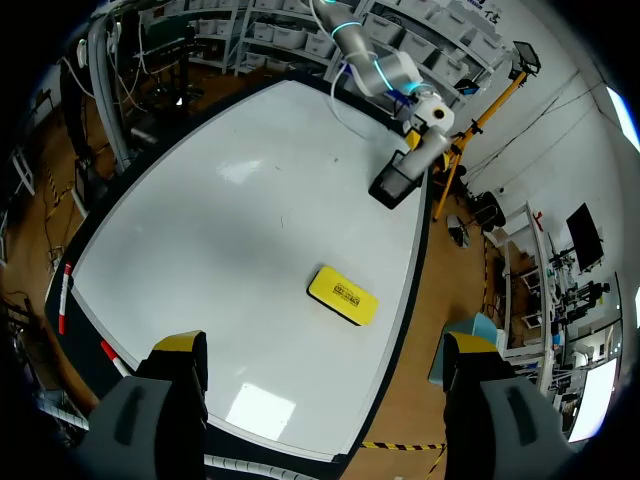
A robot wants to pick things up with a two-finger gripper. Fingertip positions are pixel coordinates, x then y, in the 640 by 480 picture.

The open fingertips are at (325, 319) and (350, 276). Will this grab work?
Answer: Yes

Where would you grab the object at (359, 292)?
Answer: [[331, 320], [355, 281]]

